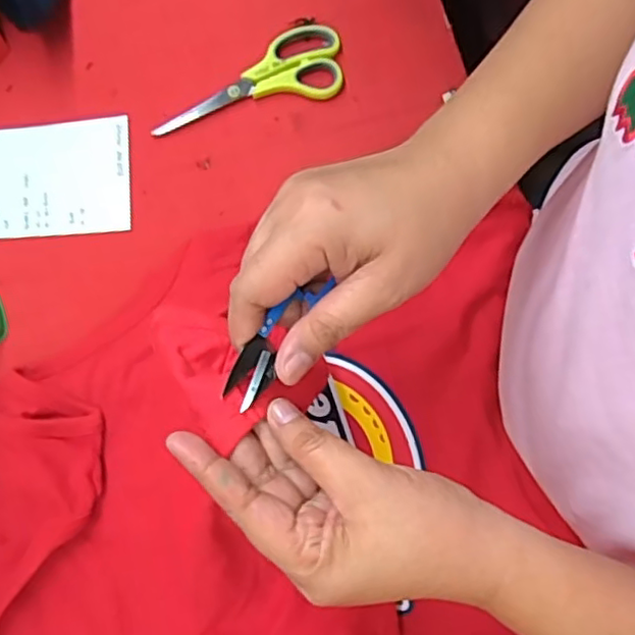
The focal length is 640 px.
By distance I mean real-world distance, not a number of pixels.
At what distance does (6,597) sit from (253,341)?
31.2cm

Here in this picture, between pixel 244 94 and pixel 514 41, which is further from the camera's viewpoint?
pixel 244 94

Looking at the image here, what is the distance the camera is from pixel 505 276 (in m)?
0.54

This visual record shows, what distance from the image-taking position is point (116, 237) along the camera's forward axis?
57.3 cm

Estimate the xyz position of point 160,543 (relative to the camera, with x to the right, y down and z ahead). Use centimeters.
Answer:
(-12.6, 18.4, 48.7)

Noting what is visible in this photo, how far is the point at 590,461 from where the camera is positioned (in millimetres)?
344

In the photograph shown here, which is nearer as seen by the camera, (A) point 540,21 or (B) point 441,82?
(A) point 540,21

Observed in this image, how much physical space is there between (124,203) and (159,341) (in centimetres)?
28.1

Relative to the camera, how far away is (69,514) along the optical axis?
1.525ft

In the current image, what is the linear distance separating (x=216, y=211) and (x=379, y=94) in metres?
0.18

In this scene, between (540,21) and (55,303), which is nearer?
(540,21)

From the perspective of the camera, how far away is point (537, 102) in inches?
13.24

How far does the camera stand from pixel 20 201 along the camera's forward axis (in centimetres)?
58.2

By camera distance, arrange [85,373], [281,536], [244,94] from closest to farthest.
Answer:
1. [281,536]
2. [85,373]
3. [244,94]

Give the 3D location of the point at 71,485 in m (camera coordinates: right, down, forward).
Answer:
(-0.190, 0.132, 0.473)

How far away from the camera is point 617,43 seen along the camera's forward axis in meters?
0.34

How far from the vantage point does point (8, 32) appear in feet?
1.98

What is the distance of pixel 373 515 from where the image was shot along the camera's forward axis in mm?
267

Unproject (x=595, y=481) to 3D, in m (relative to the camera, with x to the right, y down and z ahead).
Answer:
(0.153, 0.092, 0.344)

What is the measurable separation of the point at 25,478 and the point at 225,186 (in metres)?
0.31

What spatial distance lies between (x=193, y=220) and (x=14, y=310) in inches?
6.82

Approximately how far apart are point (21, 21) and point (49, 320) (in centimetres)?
27.2

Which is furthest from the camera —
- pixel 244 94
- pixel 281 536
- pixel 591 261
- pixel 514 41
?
pixel 244 94
